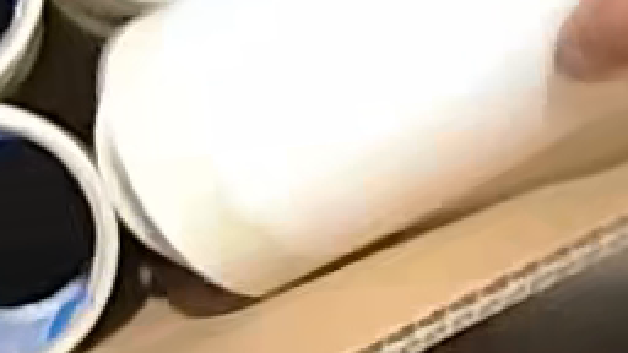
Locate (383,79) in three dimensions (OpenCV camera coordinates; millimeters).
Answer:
(20, -28, 410)

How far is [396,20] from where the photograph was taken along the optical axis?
414 millimetres

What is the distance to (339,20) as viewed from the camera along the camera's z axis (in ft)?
1.354

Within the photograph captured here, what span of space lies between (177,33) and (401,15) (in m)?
0.065

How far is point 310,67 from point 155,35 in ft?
0.148

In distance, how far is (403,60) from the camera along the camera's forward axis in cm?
41.2

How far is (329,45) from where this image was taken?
0.410 metres

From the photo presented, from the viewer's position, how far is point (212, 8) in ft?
1.336

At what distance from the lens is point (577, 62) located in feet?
1.052

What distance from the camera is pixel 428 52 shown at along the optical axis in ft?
1.351

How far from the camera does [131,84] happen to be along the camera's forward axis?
39.3 centimetres

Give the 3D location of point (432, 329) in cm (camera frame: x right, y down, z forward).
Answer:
(2.5, 3.3, 30.5)

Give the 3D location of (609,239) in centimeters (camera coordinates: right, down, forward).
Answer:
(6.4, 1.4, 31.3)

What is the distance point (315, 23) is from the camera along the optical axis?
41.1 centimetres
